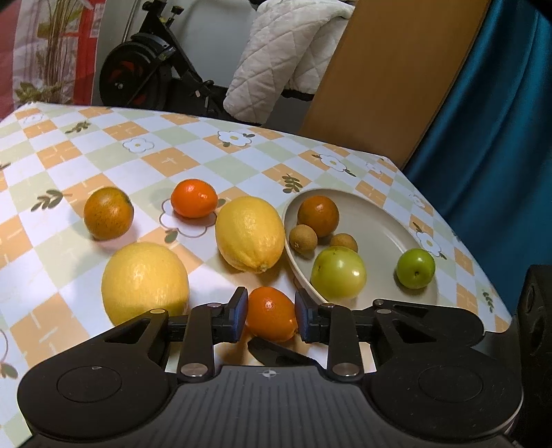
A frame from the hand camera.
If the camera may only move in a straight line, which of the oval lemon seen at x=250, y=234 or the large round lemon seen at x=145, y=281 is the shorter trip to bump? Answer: the large round lemon
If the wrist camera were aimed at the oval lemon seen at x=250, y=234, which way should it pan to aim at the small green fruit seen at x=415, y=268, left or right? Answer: right
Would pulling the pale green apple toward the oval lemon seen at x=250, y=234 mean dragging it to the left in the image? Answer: yes
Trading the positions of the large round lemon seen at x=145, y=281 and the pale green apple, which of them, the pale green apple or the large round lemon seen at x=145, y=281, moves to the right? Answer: the large round lemon
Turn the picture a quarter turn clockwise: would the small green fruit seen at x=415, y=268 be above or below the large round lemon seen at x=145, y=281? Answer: below
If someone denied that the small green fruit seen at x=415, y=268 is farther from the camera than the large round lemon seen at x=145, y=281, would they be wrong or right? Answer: wrong
